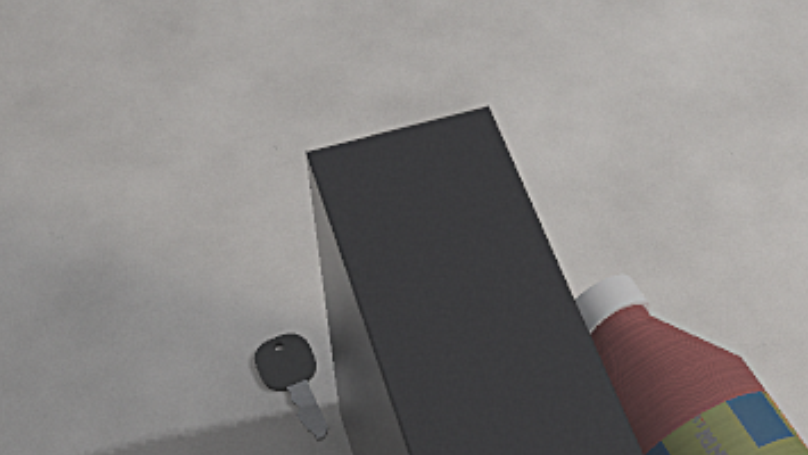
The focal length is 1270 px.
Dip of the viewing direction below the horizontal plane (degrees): 56 degrees
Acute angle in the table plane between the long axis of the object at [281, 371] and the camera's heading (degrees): 23 degrees
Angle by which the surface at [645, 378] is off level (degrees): 37 degrees
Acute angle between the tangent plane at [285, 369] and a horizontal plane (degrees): 0 degrees
